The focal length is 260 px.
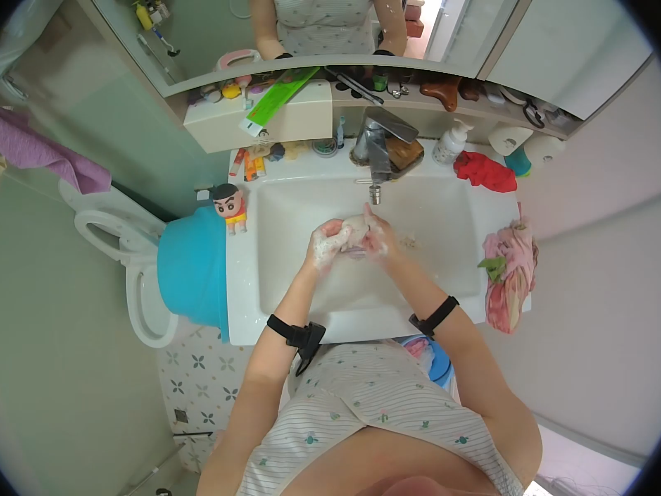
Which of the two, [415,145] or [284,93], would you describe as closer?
[284,93]

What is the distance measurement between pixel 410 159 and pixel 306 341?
0.455 meters

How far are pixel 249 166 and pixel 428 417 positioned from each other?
23.79 inches

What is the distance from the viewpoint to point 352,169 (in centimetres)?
60.6

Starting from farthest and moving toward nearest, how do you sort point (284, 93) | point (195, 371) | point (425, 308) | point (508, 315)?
point (195, 371) → point (508, 315) → point (425, 308) → point (284, 93)

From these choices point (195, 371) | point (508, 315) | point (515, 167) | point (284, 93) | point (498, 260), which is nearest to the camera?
point (284, 93)

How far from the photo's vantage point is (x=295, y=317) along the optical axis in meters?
0.417

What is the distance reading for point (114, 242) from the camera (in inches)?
35.31

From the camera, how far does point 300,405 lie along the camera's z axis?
258 millimetres

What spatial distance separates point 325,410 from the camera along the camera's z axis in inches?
9.80

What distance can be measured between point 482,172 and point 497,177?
4.9 cm

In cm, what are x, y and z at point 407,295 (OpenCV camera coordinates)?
(13.8, 8.5, 43.5)

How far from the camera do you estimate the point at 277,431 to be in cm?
22.6

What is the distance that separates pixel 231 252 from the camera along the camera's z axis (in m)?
0.561

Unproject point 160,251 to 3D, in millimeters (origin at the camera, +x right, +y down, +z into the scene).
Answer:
(-512, 8, 645)

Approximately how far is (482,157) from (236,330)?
29.39 inches

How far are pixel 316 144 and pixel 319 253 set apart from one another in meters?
0.302

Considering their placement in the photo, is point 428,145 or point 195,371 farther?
point 195,371

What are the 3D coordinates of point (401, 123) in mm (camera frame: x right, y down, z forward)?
(136, -234, 428)

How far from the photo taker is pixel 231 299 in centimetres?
53.9

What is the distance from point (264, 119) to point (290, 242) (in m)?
0.320

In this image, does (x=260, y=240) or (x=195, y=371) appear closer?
(x=260, y=240)

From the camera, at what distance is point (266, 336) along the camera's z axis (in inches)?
15.58
